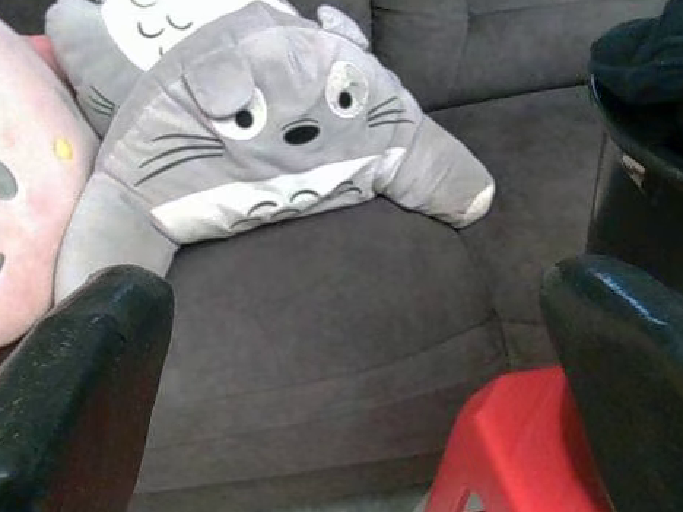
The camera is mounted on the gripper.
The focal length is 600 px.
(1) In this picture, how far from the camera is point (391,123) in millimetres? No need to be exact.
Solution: Approximately 660 millimeters.
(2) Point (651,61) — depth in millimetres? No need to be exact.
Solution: Approximately 246 millimeters.
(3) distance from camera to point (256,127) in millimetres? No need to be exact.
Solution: Approximately 574 millimeters.
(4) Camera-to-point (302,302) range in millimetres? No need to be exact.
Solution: Approximately 594 millimeters.
